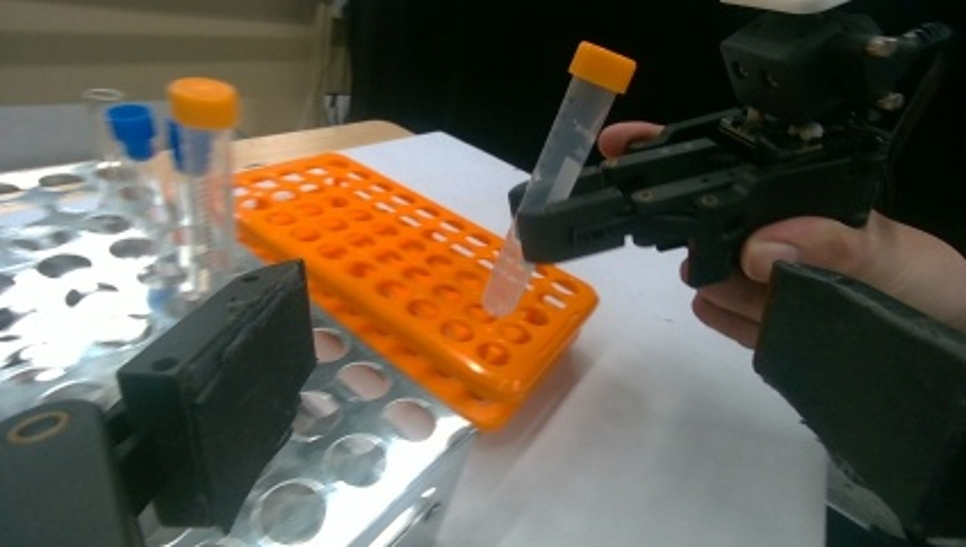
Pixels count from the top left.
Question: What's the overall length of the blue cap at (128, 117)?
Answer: 2.0 cm

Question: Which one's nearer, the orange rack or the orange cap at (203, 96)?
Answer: The orange cap

